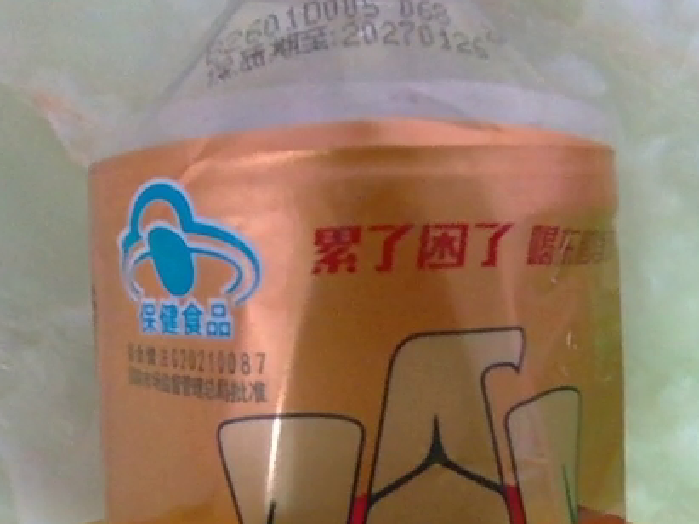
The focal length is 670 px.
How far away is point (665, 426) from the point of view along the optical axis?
0.12 meters

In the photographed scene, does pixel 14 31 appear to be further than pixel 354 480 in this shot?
Yes

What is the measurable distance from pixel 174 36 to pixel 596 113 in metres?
0.07

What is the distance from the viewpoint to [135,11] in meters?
0.10

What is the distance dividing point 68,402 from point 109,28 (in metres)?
0.06

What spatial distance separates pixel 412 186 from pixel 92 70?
0.07m

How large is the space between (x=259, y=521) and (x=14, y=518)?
7.0cm

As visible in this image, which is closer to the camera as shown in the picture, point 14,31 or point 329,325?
point 329,325

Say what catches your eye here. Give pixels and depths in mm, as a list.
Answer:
- orange-labelled bottle (358, 370): 51 mm

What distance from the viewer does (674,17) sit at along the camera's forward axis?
0.12 metres

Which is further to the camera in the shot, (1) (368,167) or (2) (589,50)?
(2) (589,50)

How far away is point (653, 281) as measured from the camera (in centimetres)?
11.9

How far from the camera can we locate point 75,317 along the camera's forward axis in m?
0.10

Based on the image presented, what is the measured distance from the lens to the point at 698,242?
120 mm

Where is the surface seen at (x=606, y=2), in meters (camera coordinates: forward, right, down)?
(0.115, 0.044, -0.044)

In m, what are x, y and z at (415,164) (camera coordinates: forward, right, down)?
(0.051, 0.005, -0.007)

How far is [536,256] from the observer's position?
0.174ft

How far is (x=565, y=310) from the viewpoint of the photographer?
0.181 ft
